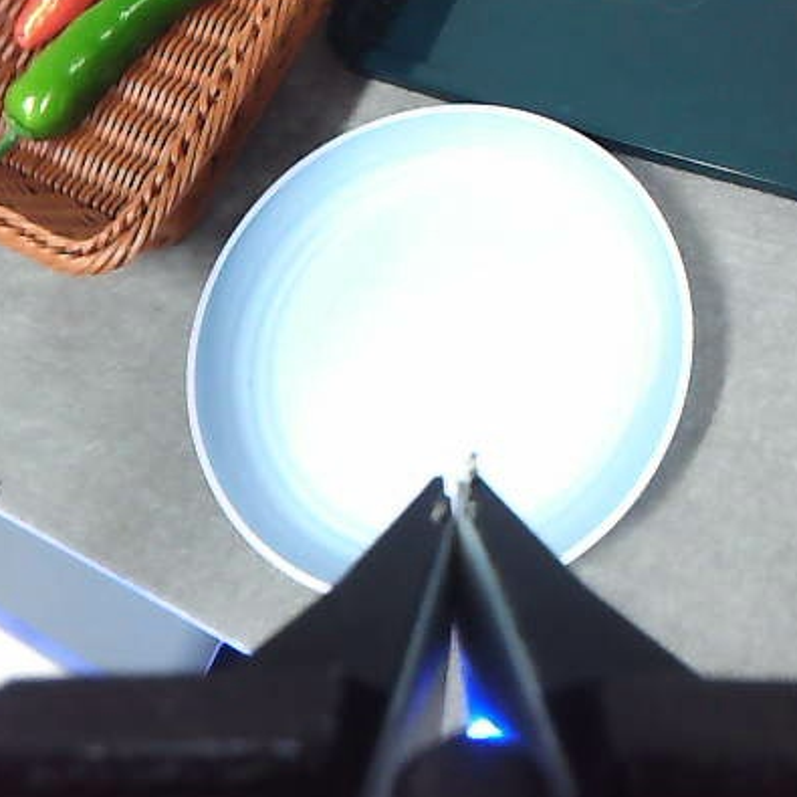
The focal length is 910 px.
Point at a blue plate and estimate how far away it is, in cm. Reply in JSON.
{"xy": [440, 337], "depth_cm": 36.6}
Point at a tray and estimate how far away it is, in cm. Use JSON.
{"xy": [703, 7], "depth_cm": 37.3}
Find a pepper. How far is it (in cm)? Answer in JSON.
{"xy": [120, 29], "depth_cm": 42.4}
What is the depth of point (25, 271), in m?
0.437
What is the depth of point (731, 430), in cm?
32.4
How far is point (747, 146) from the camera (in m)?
0.349
